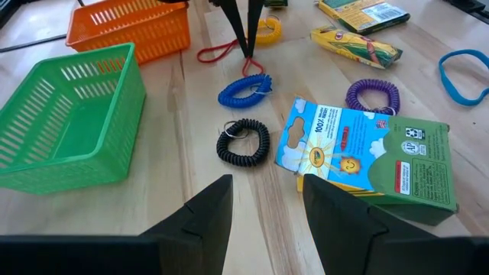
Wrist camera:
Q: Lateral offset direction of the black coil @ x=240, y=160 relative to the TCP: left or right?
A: left
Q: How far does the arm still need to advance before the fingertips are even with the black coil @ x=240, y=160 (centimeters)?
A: 10 centimeters
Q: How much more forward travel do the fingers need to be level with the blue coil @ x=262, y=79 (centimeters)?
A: 18 centimeters
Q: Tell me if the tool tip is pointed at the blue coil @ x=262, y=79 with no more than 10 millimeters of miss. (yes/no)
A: no
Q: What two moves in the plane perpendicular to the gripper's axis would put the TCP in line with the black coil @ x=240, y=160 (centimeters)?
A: left by 2 centimeters, down by 3 centimeters
